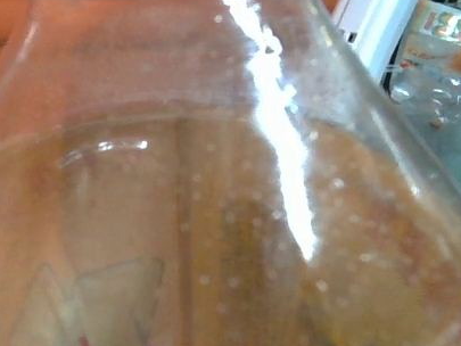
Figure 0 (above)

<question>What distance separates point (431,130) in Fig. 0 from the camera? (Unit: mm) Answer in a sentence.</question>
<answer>Measured from the camera, point (431,130) in Fig. 0 is 711 mm away.</answer>
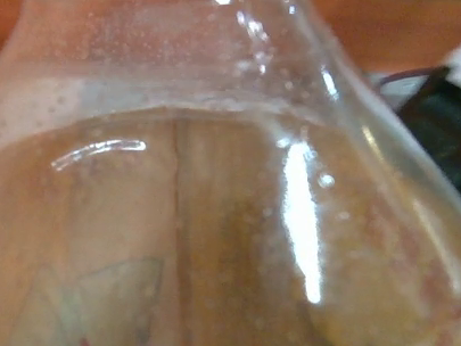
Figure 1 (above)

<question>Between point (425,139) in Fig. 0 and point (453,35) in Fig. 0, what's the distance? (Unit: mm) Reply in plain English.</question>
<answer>Straight-line distance, point (425,139) in Fig. 0 to point (453,35) in Fig. 0: 178 mm.</answer>
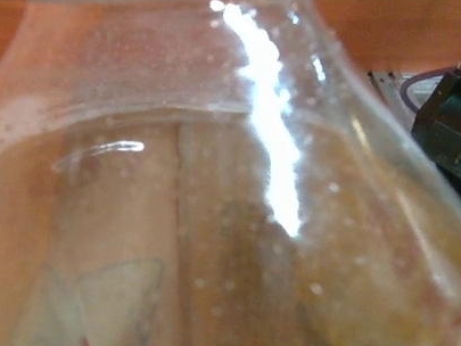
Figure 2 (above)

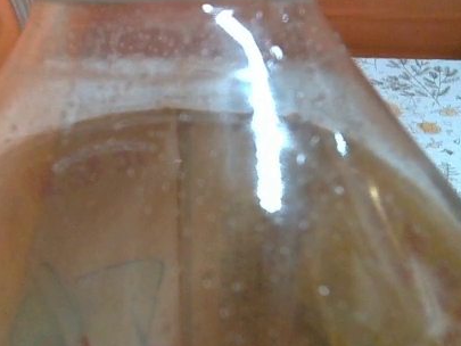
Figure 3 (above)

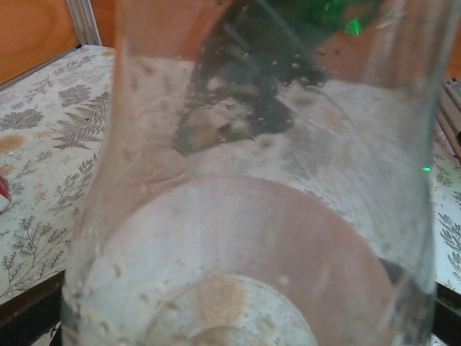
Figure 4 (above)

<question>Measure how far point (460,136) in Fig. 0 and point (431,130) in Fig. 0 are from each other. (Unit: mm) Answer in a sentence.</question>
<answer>From point (460,136) in Fig. 0 to point (431,130) in Fig. 0 it is 42 mm.</answer>
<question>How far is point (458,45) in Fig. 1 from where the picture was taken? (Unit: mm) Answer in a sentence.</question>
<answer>The scene depth at point (458,45) in Fig. 1 is 667 mm.</answer>
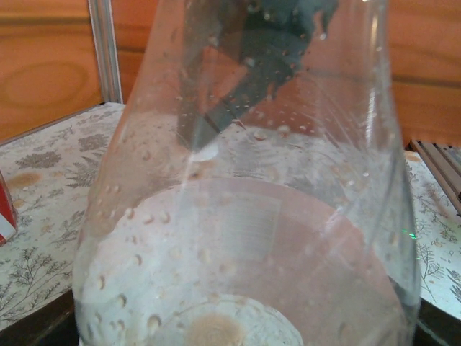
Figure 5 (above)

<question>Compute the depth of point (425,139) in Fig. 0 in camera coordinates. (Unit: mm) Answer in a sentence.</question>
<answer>From where the picture was taken, point (425,139) in Fig. 0 is about 690 mm away.</answer>
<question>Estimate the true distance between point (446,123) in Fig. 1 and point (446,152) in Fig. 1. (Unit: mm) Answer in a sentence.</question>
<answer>The real-world distance between point (446,123) in Fig. 1 and point (446,152) in Fig. 1 is approximately 21 mm.</answer>
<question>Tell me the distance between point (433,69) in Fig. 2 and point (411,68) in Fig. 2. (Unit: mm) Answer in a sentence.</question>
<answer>A straight line from point (433,69) in Fig. 2 to point (411,68) in Fig. 2 would be 31 mm long.</answer>
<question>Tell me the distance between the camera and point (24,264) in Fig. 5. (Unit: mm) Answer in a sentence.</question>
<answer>From where the picture was taken, point (24,264) in Fig. 5 is about 262 mm away.</answer>
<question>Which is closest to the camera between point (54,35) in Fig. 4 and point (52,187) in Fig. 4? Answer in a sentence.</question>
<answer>Of point (54,35) in Fig. 4 and point (52,187) in Fig. 4, the camera is closer to point (52,187) in Fig. 4.</answer>
